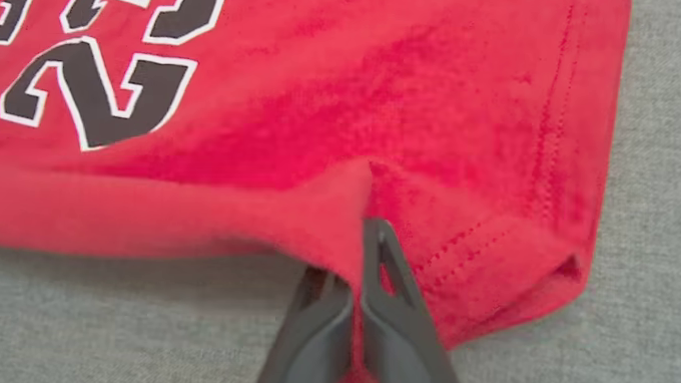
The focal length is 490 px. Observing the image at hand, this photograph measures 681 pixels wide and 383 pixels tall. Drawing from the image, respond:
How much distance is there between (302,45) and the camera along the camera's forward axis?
0.18 metres

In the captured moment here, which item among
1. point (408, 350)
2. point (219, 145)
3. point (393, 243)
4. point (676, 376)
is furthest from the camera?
point (219, 145)

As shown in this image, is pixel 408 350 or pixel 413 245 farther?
pixel 413 245

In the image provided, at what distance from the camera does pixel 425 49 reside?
6.63 inches

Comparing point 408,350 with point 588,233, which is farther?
point 588,233

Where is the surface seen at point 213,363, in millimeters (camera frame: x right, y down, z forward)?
(-38, 52, 150)

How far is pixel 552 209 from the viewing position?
13.8 centimetres

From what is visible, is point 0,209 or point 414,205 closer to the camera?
point 414,205

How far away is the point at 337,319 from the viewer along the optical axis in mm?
80

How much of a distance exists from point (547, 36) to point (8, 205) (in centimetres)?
18.5

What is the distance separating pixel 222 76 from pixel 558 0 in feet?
0.39

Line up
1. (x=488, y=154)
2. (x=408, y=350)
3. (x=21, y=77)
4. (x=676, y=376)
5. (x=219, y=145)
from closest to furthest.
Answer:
1. (x=408, y=350)
2. (x=676, y=376)
3. (x=488, y=154)
4. (x=219, y=145)
5. (x=21, y=77)

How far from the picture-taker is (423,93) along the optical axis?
0.16 metres

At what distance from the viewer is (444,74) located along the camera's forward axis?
164mm

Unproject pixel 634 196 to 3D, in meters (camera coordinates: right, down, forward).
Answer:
(0.082, 0.001, 0.138)

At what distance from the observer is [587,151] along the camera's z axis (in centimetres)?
14.3

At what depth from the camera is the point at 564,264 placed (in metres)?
0.13

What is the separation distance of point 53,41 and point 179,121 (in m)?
0.08

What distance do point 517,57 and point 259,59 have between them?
8.9cm

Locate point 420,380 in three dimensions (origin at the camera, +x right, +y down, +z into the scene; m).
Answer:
(0.011, 0.026, 0.068)

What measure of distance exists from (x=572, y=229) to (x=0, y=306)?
191mm

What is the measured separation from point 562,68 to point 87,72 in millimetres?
174

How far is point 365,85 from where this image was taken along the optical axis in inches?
6.55
